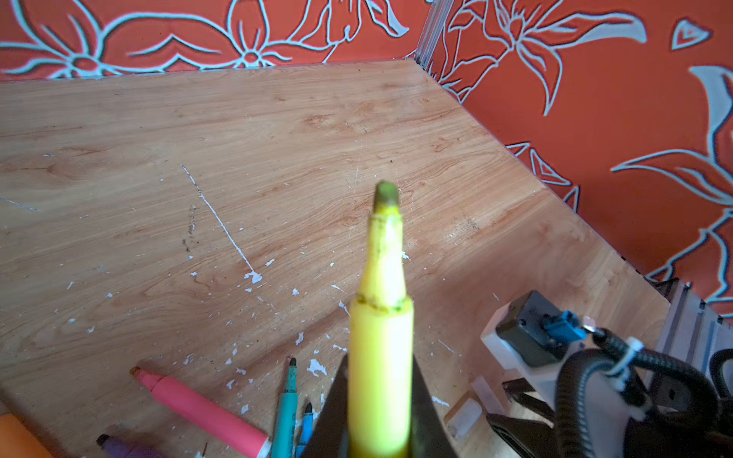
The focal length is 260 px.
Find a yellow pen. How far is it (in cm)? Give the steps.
Position in the image: (383, 312)
Edges: (350, 319), (413, 321)
Size in the image = sqrt((413 - 350)**2 + (321 - 319)**2) = 63 px
Actual size ~ 1.4 cm
Distance = focal length * actual size / size in the image = 260 * 1.4 / 63 = 5.8 cm
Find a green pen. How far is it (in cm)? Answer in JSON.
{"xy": [288, 398], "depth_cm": 21.6}
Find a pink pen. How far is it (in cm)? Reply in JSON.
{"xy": [171, 393], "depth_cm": 19.9}
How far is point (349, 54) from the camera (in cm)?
60.5
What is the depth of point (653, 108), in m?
0.43
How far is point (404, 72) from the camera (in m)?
0.62
